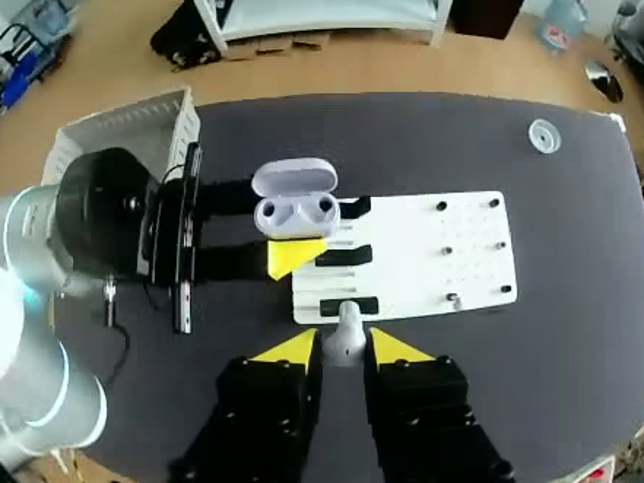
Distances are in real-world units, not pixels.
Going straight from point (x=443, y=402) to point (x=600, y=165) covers 58.0 centimeters.
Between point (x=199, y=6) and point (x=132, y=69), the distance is 83.1 centimeters.
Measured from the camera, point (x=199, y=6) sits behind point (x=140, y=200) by 86.0 centimeters.
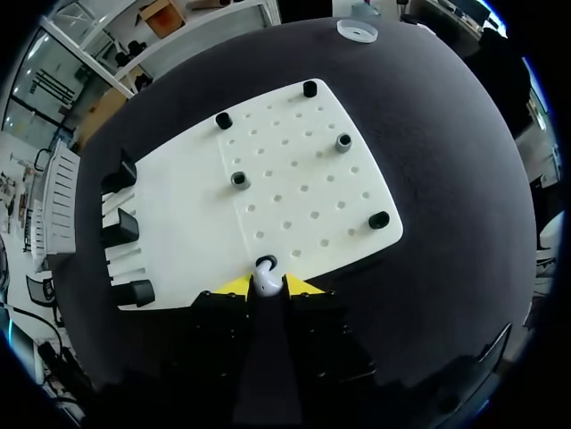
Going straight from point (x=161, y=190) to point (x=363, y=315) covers 20.2 centimeters.
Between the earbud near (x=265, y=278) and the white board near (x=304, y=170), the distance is 8.0 centimeters.
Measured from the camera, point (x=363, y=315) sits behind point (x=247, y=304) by 3.2 centimeters.
